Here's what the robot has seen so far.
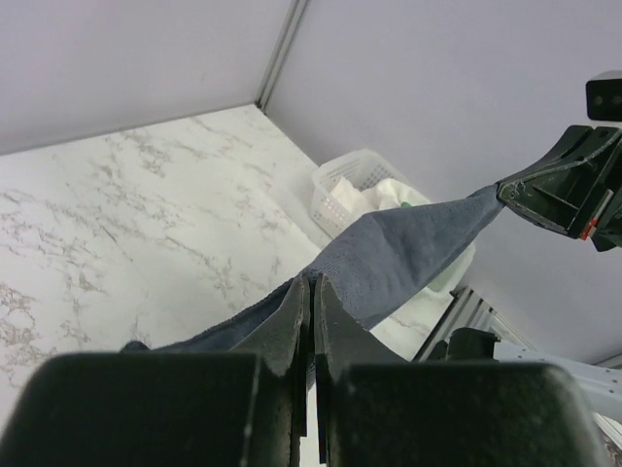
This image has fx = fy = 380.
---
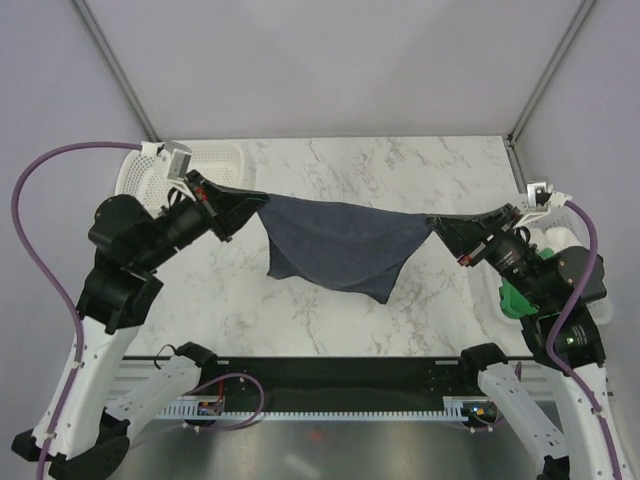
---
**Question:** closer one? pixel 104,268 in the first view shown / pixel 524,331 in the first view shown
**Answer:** pixel 104,268 in the first view shown

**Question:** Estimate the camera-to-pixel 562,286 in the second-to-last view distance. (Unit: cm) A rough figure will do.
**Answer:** 80 centimeters

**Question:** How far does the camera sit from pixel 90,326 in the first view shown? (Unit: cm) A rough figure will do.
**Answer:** 51 centimeters

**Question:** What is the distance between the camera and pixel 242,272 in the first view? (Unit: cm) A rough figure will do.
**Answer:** 66 centimeters

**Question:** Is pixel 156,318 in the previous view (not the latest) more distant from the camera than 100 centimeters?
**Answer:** no

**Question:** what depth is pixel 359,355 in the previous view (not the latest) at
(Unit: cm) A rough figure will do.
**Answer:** 7 centimeters

